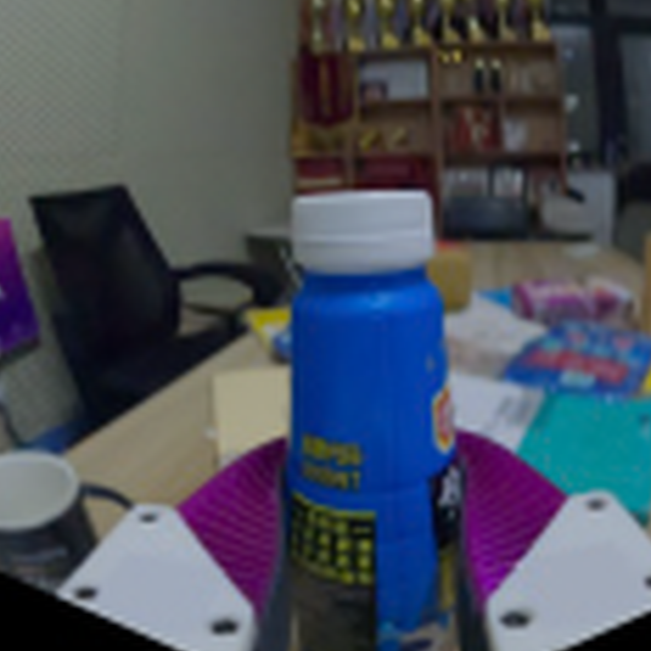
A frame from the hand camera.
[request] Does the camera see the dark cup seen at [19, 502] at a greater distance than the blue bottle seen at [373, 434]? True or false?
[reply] true
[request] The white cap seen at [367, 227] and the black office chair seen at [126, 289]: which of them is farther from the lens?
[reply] black office chair
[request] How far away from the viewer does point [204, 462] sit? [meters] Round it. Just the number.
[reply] 0.4
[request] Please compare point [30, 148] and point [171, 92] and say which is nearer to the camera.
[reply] point [30, 148]
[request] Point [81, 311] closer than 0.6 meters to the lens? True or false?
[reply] false
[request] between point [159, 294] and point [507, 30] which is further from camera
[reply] point [507, 30]
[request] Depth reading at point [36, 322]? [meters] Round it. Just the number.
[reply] 1.5
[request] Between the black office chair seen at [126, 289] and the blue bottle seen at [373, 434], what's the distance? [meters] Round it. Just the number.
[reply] 1.5
